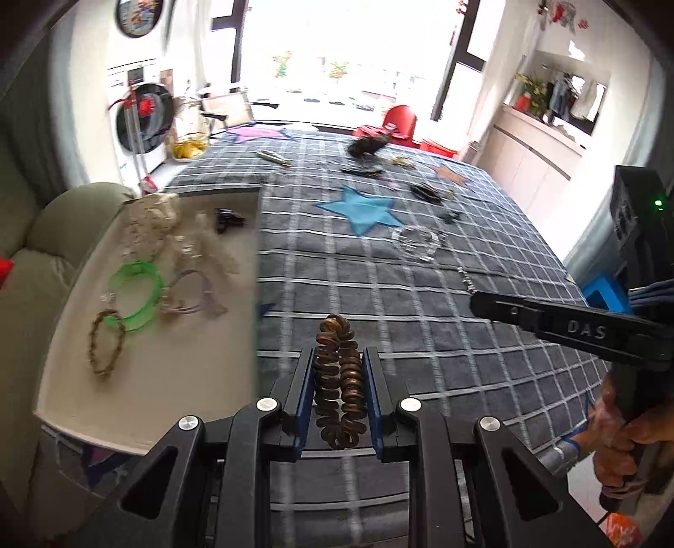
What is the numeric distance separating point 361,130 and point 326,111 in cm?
53.7

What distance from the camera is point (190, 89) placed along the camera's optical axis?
1.247 m

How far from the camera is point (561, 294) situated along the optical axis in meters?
0.327

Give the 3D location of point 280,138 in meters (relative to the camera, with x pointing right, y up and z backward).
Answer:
(-0.142, 0.357, -0.535)

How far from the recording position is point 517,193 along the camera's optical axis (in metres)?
1.492

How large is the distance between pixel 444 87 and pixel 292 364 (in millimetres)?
2441

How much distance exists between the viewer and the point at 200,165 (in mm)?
399

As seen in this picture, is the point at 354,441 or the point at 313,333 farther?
the point at 313,333

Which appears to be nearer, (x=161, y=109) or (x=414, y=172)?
(x=414, y=172)

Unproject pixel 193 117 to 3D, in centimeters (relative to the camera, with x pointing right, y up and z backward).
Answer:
(-114.1, 133.7, -147.4)

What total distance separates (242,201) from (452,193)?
0.399 m

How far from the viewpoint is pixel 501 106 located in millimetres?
1473

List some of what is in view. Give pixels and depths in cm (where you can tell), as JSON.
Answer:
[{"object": "blue star", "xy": [360, 210], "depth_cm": 35.5}, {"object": "brown coiled hair tie", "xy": [339, 379]}, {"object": "green bangle", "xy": [137, 295]}]

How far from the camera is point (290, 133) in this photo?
57.3 centimetres

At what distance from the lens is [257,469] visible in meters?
0.052

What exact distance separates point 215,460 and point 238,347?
136 millimetres

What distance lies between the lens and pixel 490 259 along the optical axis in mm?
336

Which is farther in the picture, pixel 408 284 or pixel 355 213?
pixel 355 213
